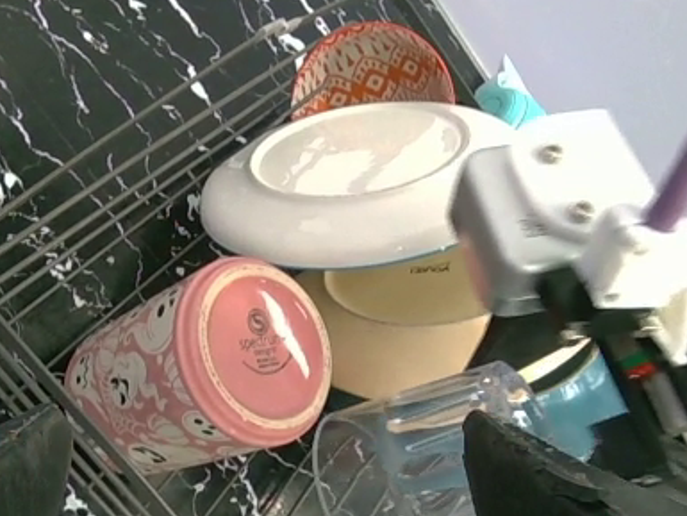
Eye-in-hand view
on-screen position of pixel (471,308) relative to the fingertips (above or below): above
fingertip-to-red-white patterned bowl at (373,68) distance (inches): 17.2
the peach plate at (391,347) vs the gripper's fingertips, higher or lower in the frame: higher
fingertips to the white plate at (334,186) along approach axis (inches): 9.5
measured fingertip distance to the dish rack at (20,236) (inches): 11.6
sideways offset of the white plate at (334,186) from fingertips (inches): right: 1.3
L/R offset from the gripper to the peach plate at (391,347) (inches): right: 2.5
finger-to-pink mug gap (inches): 5.4
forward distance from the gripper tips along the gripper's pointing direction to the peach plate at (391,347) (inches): 6.4
